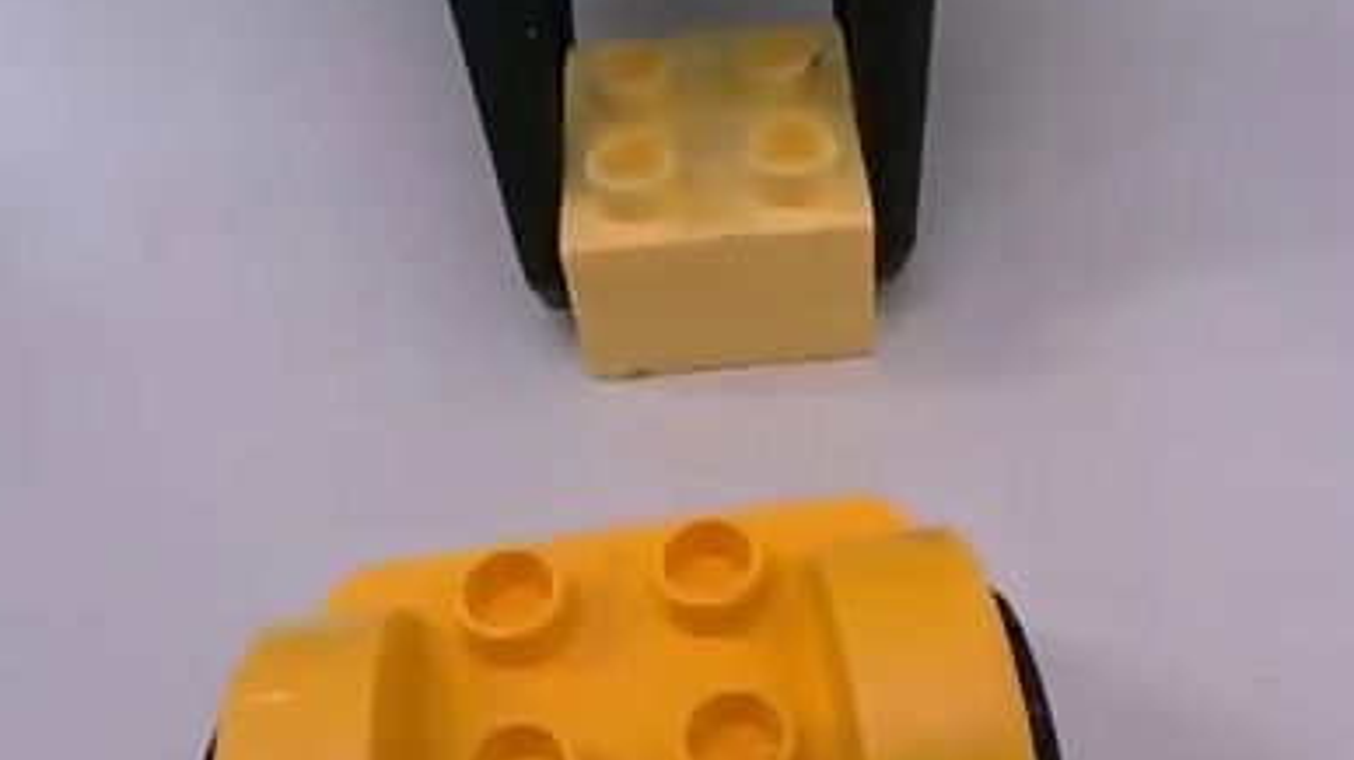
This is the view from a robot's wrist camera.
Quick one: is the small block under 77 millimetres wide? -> yes
